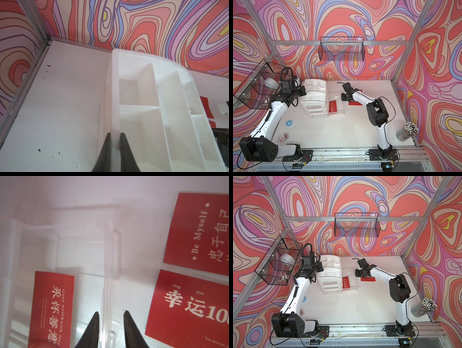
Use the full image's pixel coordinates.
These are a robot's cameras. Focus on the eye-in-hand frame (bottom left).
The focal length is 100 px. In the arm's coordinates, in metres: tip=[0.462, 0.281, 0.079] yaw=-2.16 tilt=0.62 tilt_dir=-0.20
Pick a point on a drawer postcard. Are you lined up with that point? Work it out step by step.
Drawer postcard: pixel (54, 309)
Spot straight below the gripper: (123, 299)
Offset right in the image ≈ -0.128 m
Offset up in the image ≈ -0.024 m
Image right, in the arm's axes = (cos(yaw), sin(yaw)) = (cos(-2.16), sin(-2.16)) = (-0.556, -0.831)
Image up, in the arm's axes = (-sin(yaw), cos(yaw)) = (0.831, -0.556)
Move = offset right * image right + offset up * image up = -0.128 * (-0.556, -0.831) + (-0.024) * (0.831, -0.556) = (0.051, 0.120) m
New position = tip + move = (0.462, 0.281) + (0.051, 0.120) = (0.513, 0.401) m
Length of the move = sqrt(0.051^2 + 0.120^2) = 0.130 m
Lined up (within 0.02 m)? 0.130 >= 0.02, so no
